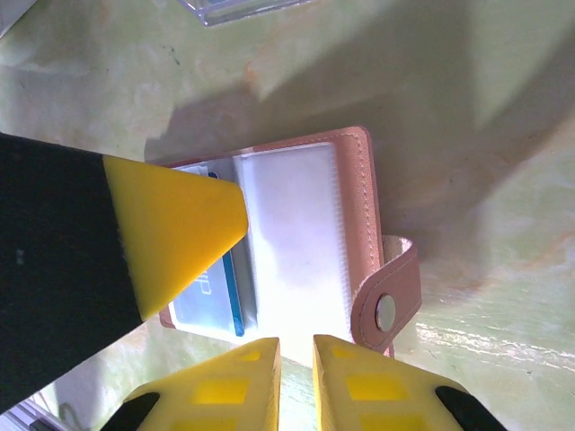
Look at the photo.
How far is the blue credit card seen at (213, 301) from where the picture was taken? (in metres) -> 0.186 metres
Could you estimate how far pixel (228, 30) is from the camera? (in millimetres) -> 164 millimetres
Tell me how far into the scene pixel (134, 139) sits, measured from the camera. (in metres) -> 0.220 metres
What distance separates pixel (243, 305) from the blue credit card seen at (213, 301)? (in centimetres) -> 1.9 centimetres
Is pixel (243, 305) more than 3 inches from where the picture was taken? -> yes
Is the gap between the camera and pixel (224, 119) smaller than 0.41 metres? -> yes
